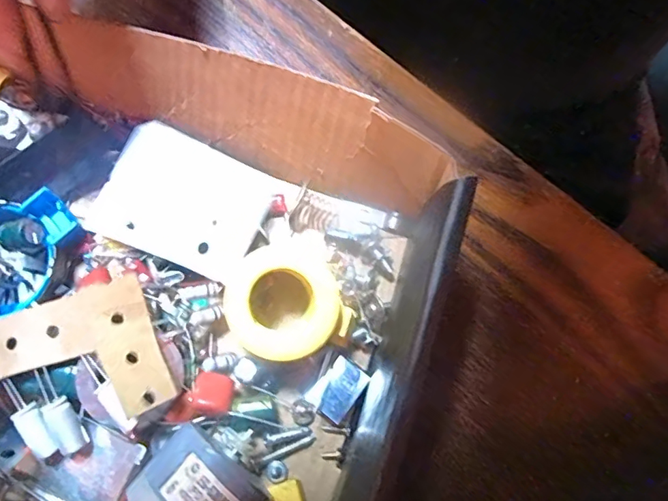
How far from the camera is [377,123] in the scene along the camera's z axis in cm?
14.8

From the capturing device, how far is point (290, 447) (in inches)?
6.12

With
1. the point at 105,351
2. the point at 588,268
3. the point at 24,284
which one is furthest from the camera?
the point at 588,268

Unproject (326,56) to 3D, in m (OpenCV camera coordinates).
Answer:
(-0.003, -0.076, 0.196)

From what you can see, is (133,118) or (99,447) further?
(133,118)

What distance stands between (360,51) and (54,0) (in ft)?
0.375

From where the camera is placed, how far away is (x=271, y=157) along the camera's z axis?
0.567ft

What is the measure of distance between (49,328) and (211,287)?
0.163ft

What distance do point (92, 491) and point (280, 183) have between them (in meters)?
0.113

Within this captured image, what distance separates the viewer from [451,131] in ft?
0.635

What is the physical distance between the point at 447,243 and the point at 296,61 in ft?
0.353

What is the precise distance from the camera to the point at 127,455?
0.141 m

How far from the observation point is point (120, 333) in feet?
0.459

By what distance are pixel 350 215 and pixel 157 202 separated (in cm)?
6.6

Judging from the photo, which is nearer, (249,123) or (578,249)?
(249,123)

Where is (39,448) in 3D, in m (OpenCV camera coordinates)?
(-0.086, 0.058, 0.136)

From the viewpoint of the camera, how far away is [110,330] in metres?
0.139

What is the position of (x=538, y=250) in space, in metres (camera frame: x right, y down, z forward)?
(0.071, 0.000, 0.188)

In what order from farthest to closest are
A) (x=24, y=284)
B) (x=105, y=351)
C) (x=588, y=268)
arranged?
1. (x=588, y=268)
2. (x=24, y=284)
3. (x=105, y=351)

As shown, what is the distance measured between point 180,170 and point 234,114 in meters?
0.026

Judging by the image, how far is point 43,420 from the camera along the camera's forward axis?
0.137m

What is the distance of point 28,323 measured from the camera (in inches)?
5.48

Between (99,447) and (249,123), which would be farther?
(249,123)
